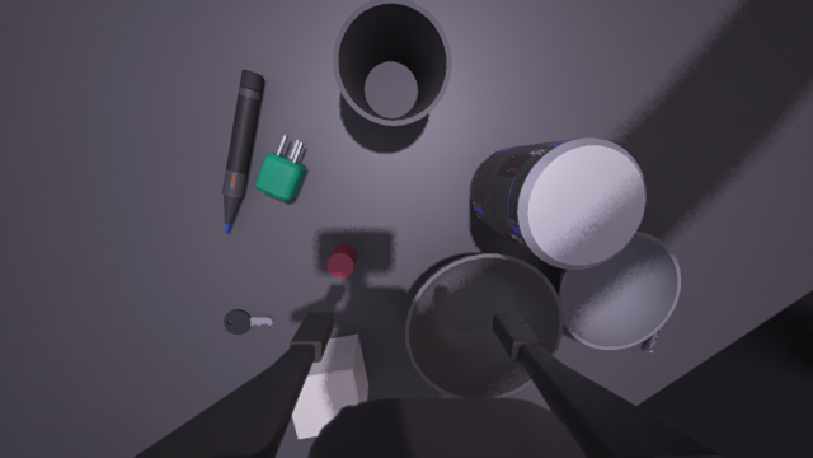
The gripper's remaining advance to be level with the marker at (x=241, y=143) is 13 centimeters.
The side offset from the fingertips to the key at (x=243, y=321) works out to 14 centimeters left.
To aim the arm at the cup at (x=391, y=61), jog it 1 centimeter left and 15 centimeters up.
